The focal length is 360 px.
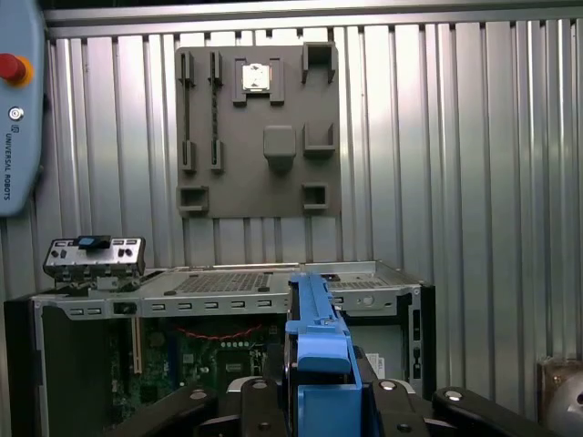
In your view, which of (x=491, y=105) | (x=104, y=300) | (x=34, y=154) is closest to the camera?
(x=104, y=300)

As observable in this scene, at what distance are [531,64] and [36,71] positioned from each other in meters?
0.62

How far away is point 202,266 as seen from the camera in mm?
463

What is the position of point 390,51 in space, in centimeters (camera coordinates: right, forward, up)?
(12.8, 46.3, 22.3)

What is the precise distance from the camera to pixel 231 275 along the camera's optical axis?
0.39m

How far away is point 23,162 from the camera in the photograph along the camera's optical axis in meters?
0.43

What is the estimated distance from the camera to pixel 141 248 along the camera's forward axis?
13.46 inches

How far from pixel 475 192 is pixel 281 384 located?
43.9cm

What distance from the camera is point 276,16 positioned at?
46.0 centimetres

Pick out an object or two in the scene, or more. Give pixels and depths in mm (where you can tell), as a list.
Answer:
- teach pendant (18, 109): 423 mm
- grey fixture plate (260, 127)

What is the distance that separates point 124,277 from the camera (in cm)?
34.2

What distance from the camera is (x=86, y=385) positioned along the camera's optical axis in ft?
1.26

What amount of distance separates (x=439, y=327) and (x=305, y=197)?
0.810ft

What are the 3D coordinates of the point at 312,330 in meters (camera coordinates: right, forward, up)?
(0.008, 0.139, -0.042)

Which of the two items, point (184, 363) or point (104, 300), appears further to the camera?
point (184, 363)

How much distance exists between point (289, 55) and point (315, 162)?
0.457ft

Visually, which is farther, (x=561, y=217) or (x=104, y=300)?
(x=561, y=217)

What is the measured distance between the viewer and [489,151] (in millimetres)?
467
